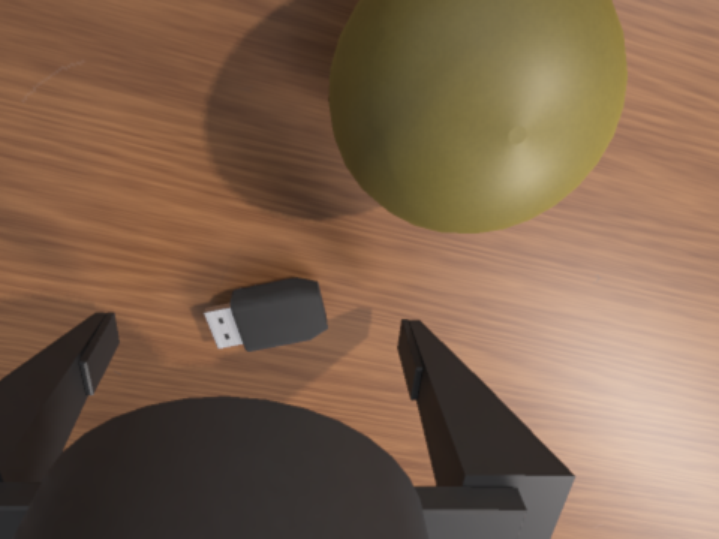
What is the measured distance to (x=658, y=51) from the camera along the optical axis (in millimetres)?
139

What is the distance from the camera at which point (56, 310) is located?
0.517ft

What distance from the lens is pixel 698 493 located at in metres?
0.236

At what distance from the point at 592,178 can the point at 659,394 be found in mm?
97

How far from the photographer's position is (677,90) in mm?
144

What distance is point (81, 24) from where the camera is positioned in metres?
0.119

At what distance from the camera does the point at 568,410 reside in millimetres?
203

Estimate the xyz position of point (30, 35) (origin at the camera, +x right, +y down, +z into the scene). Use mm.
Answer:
(-78, -56, 119)

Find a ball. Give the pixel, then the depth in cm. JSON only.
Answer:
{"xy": [475, 105], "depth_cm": 8.4}

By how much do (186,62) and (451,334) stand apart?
115 millimetres

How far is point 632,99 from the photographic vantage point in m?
0.144

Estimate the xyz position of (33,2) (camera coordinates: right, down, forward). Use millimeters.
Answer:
(-75, -62, 116)

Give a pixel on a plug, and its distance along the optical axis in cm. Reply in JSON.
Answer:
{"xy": [268, 315], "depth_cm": 15.4}

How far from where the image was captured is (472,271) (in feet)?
0.546

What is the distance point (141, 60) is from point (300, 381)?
4.40 inches

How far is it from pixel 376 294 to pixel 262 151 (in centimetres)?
5.7
